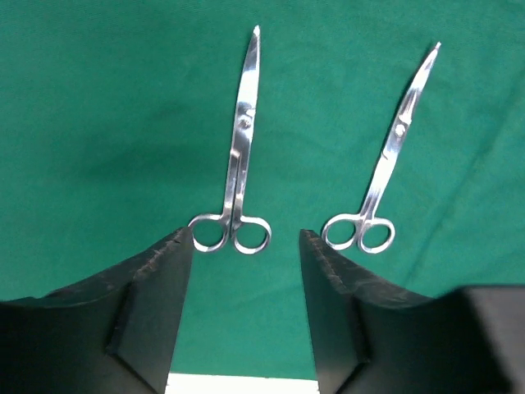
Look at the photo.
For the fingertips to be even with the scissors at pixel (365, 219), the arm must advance 4.7 cm.
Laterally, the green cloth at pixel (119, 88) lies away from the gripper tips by 6.5 cm left.
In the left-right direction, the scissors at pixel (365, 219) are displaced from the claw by 7.9 cm right.
